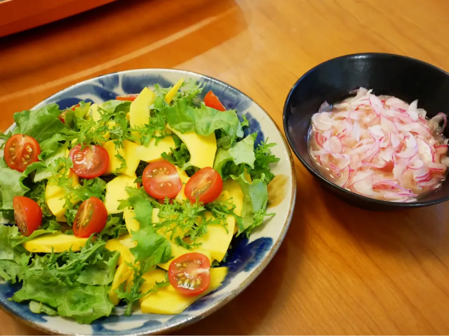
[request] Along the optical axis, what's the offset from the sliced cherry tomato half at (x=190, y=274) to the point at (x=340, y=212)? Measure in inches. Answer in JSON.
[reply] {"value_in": 3.3}
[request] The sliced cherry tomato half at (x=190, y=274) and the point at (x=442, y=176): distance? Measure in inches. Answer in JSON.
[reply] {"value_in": 8.2}
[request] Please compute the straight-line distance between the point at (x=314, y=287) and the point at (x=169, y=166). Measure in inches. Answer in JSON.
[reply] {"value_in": 5.4}
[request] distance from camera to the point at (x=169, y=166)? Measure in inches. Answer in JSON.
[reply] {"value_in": 14.7}
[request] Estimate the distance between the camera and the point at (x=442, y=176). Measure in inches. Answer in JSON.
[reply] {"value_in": 15.5}
